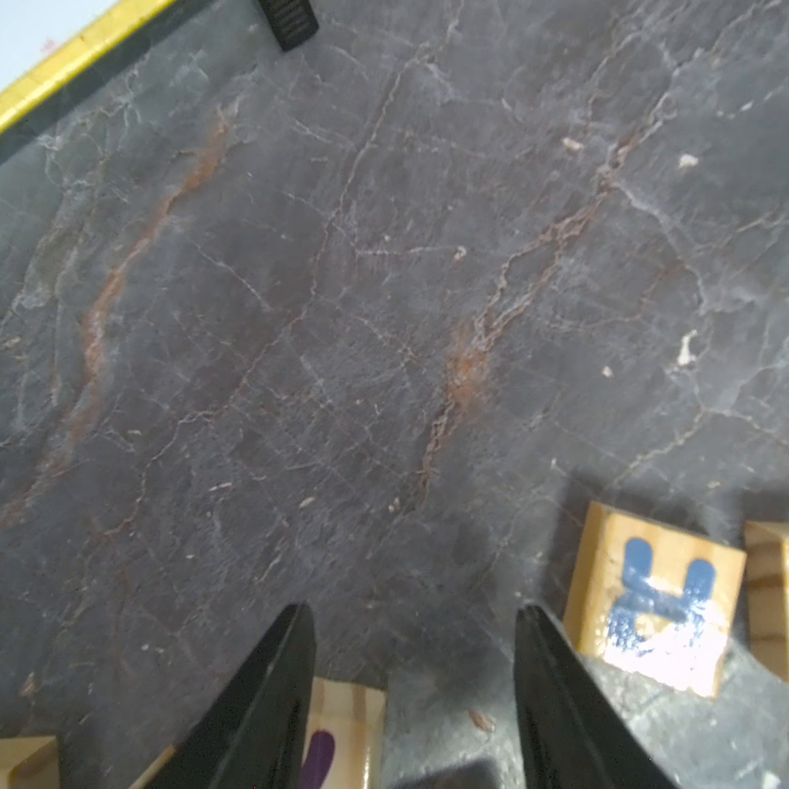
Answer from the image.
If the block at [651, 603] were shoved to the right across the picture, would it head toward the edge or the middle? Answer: The edge
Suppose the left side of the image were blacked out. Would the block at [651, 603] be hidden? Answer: No
